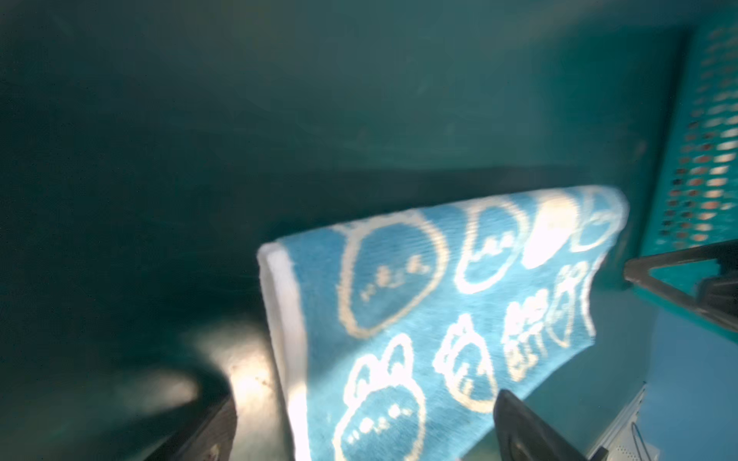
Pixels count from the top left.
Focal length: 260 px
> Calculate the distance from the surface at (344,47) to the surface at (547,146). In inches, please. Digits only.
6.0
> Calculate the distance from the surface at (364,139) to the surface at (570,219). In inches, please. Digits only.
5.4
> Calculate the distance from the surface at (325,384) to the surface at (660,368). In inches, please. Digits only.
27.7
> Compute the depth of the surface at (547,146) in camera coordinates. In inches, please. Digits only.
6.8
> Say the depth of the surface at (364,139). In inches, please. Digits only.
4.1
> What distance is the surface at (570,219) from the camera at? In inches, please. Digits only.
6.1
> I want the one farther from the camera, the surface at (325,384) or the surface at (660,368).
surface at (660,368)
> Depth estimate for the surface at (344,47), please. In inches, please. Digits only.
3.7
